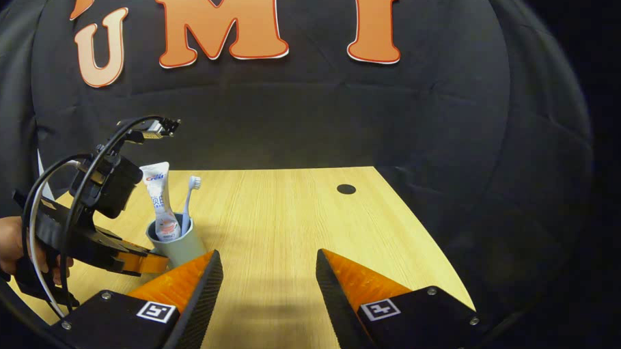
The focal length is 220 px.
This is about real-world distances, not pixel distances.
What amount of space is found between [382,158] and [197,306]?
2.293ft

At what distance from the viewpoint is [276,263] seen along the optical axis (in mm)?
353

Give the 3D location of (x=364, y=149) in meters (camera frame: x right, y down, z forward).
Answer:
(0.172, -0.087, 0.677)

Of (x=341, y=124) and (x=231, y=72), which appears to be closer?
(x=231, y=72)

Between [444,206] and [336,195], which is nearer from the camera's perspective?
[336,195]

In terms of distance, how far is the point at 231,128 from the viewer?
608 mm

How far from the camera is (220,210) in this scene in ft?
1.615

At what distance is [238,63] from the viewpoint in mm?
492

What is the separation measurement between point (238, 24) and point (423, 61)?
1.749ft

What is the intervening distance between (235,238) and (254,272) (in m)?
0.107

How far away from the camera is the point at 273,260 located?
359mm

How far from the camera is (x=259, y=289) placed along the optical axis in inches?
11.74

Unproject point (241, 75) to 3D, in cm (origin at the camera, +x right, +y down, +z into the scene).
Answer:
(-17.5, -30.3, 51.5)

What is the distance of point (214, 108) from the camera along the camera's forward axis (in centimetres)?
56.4

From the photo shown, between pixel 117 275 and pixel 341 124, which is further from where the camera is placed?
pixel 341 124

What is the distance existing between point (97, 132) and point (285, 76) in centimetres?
71.8

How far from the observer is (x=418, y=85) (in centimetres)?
55.2
